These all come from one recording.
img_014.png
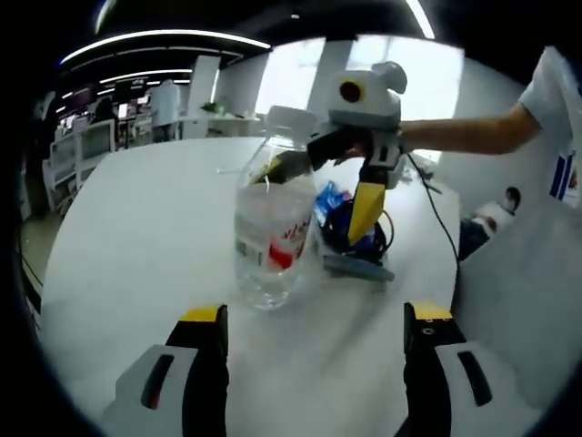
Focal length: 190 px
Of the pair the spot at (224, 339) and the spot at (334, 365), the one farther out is the spot at (334, 365).
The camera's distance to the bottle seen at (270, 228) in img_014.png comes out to 12.3 centimeters.
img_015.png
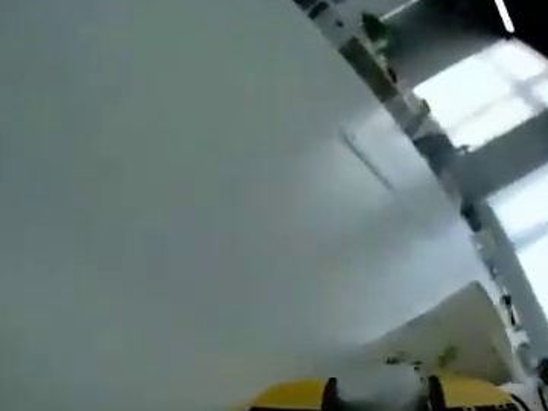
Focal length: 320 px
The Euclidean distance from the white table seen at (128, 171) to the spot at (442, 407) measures 14.5 centimeters.
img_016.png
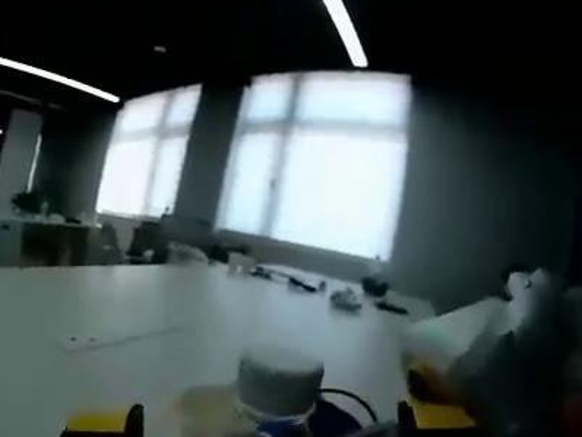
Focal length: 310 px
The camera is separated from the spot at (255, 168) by 306.3 centimeters.
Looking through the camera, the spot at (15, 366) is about 24.3 centimeters away.
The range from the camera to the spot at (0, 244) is 185.7 centimeters.
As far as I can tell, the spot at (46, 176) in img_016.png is 457.5 centimeters from the camera.
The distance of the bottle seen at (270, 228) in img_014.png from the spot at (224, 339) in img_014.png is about 7.4 centimeters.
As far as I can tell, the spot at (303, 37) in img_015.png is 57.9 centimeters from the camera.
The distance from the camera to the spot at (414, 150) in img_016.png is 252.8 centimeters.
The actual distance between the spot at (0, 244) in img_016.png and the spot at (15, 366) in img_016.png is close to 273.8 centimeters.
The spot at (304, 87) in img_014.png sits 287.9 centimeters from the camera.
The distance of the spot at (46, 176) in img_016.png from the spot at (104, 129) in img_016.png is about 193.0 centimeters.
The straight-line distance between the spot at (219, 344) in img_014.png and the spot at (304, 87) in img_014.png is 380.8 centimeters.
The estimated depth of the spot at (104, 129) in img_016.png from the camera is 406.1 centimeters.
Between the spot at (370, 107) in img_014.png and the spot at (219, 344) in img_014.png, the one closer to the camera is the spot at (219, 344) in img_014.png.
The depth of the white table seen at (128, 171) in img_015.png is 13.1 centimeters.
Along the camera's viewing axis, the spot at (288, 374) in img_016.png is 9.1 centimeters out.
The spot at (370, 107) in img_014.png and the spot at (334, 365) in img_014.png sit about 24.0 centimeters from each other.
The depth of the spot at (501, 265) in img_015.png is 213.0 centimeters.
